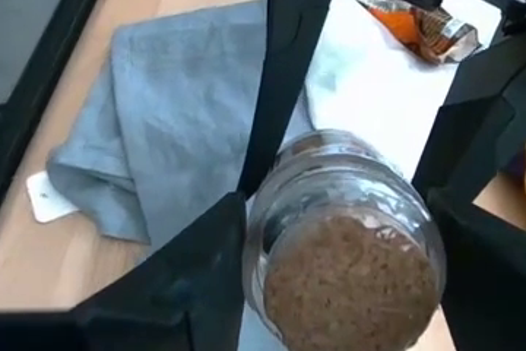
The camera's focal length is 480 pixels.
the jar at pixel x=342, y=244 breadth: 4.3 cm.
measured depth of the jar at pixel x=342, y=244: 7.9 cm.
